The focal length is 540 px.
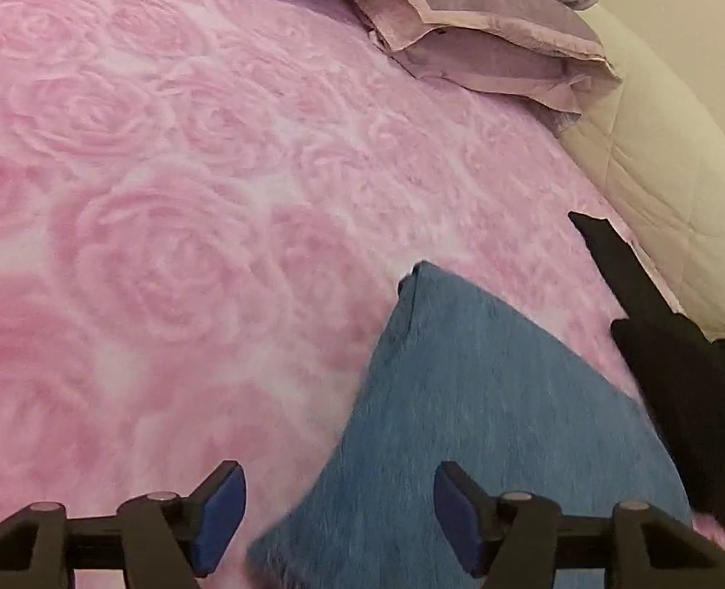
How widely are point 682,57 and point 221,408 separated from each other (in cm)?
117.6

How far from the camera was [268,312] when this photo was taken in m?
0.287

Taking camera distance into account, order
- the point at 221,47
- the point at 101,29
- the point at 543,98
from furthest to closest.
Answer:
the point at 543,98, the point at 221,47, the point at 101,29

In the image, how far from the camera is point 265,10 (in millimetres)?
560

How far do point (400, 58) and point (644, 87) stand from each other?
0.500 metres

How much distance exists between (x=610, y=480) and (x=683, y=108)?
33.42 inches

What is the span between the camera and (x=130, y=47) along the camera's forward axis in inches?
14.78

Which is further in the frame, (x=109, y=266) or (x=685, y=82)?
(x=685, y=82)

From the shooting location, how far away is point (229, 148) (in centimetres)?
36.5

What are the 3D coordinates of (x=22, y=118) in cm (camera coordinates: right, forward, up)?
(-20.6, 27.2, 11.4)

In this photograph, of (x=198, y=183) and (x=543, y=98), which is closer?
(x=198, y=183)

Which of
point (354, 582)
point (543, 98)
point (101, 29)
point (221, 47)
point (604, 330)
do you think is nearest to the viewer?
point (354, 582)

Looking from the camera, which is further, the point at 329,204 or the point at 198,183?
the point at 329,204

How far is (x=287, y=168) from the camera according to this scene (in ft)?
1.278

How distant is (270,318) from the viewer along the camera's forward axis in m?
0.284

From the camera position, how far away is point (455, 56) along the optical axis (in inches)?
28.99

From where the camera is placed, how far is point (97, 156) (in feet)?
0.946

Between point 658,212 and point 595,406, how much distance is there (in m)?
0.655

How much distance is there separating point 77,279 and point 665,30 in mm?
1231

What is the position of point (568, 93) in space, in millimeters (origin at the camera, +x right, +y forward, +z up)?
(383, 903, 378)

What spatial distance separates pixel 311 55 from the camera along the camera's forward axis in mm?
547

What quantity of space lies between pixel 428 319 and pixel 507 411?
0.059m

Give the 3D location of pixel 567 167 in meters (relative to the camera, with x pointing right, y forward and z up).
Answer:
(0.350, 0.861, 0.223)
